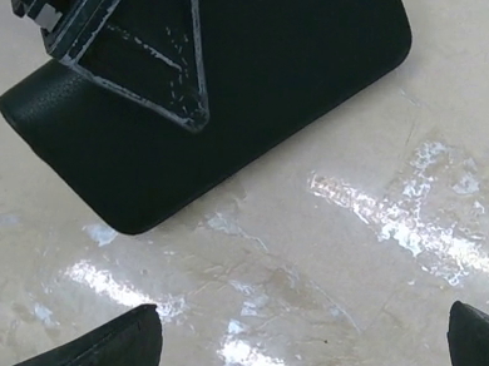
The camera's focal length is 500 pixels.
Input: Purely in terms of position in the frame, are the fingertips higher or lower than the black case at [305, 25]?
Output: Lower.
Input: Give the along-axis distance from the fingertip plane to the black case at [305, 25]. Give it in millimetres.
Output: 191 mm.
